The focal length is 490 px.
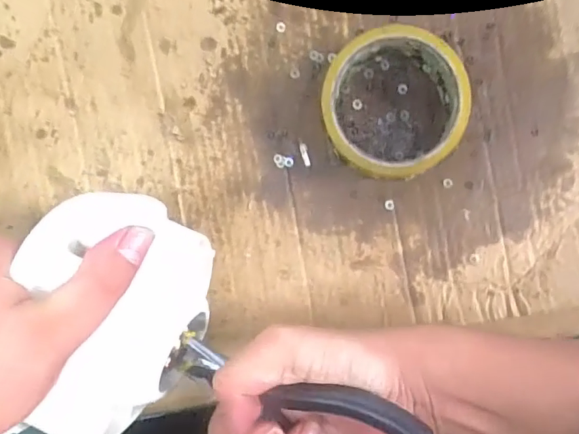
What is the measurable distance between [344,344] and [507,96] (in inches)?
8.49

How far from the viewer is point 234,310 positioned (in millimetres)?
355

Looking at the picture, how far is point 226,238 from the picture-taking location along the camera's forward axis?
35.3 cm

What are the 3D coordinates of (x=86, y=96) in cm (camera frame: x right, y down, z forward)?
(-14.3, -8.6, 35.6)

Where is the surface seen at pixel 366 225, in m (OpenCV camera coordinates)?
(0.055, 0.006, 0.345)

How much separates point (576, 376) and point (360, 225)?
16.7 centimetres

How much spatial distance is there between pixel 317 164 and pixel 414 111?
7.9 cm

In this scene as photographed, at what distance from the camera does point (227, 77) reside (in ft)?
1.14

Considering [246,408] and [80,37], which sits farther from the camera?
[80,37]

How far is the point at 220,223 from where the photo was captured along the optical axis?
0.35m

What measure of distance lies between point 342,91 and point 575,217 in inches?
7.36

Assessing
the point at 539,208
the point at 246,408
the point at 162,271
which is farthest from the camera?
the point at 539,208

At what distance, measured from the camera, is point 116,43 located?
13.78 inches

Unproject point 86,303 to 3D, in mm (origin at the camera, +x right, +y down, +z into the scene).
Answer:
(-85, 36, 212)

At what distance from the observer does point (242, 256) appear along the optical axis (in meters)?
0.35

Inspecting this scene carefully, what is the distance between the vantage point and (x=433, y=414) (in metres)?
0.24

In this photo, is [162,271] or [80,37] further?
[80,37]

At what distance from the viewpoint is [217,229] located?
1.156 ft

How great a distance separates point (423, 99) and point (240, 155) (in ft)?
0.45

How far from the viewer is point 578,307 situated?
0.32 metres

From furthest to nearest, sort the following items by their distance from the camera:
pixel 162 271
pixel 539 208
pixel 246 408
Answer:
1. pixel 539 208
2. pixel 162 271
3. pixel 246 408

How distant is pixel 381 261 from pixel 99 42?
9.88 inches
